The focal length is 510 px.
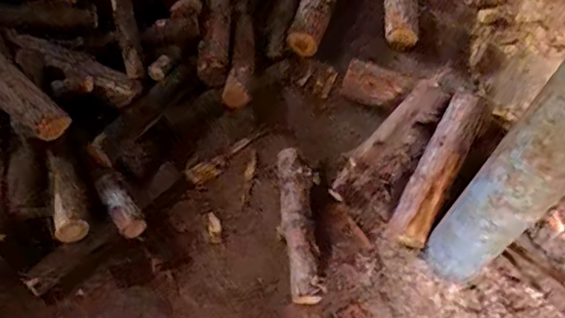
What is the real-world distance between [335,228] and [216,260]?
36.3 centimetres

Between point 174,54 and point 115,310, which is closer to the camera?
point 115,310

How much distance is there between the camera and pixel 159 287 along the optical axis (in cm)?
145.8

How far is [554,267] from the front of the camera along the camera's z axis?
1583mm

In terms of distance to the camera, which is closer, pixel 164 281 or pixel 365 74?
pixel 164 281

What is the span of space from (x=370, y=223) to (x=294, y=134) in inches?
15.87

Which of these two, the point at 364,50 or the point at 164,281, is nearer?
the point at 164,281

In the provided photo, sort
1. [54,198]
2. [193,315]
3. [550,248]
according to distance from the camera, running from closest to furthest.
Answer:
[54,198], [193,315], [550,248]

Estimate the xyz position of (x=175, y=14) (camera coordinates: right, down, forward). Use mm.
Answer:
(-357, -481, 1708)

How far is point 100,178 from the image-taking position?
5.149 feet

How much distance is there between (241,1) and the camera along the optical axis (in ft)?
6.94

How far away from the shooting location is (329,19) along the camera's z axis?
6.738 ft

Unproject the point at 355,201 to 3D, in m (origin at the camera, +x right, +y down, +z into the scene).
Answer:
(0.229, 0.133, 1.594)

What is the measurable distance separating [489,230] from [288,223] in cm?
54.7

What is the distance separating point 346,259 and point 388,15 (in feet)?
3.62

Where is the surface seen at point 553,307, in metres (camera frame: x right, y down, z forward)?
(0.803, 0.441, 1.517)

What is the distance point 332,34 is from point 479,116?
0.73 m

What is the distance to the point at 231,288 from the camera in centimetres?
147.6

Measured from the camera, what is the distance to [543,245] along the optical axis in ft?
5.29

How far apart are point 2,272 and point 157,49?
855 millimetres

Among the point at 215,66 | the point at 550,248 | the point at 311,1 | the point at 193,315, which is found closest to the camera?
the point at 193,315

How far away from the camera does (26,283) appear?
133.2cm

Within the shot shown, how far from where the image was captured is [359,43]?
211.9cm
